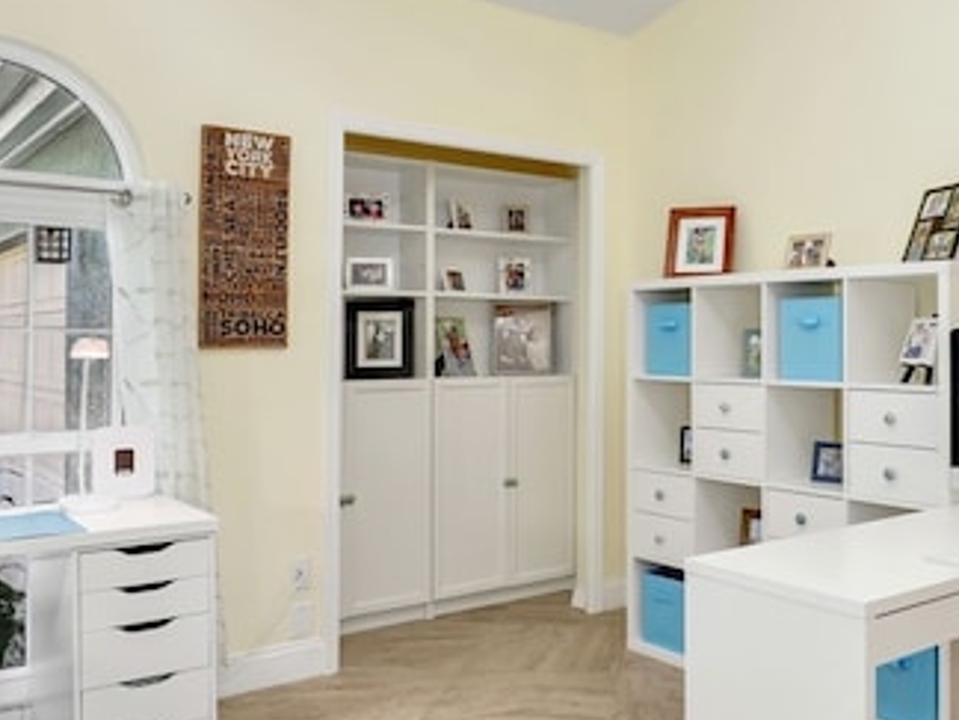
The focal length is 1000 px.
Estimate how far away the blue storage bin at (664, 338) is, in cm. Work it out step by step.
Edge pixels: (667, 300), (667, 377)
Actual size ≈ 30.9 cm
Size in pixels = 377 - 300 = 77 px
Depth = focal length * actual size / size in pixels = 1000 * 30.9 / 77 = 401.3 cm
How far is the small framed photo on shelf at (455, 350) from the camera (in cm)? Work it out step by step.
Edge pixels: (455, 316), (455, 376)
Actual size ≈ 27.6 cm
Size in pixels = 376 - 316 = 60 px
Depth = focal length * actual size / size in pixels = 1000 * 27.6 / 60 = 460.0 cm
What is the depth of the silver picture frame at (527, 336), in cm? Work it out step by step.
Edge pixels: (523, 305), (523, 375)
Actual size ≈ 33.7 cm
Size in pixels = 375 - 305 = 70 px
Depth = focal length * actual size / size in pixels = 1000 * 33.7 / 70 = 481.4 cm
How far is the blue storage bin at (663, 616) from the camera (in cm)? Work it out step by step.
Edge pixels: (660, 566), (660, 652)
Actual size ≈ 33.3 cm
Size in pixels = 652 - 566 = 86 px
Depth = focal length * actual size / size in pixels = 1000 * 33.3 / 86 = 387.2 cm
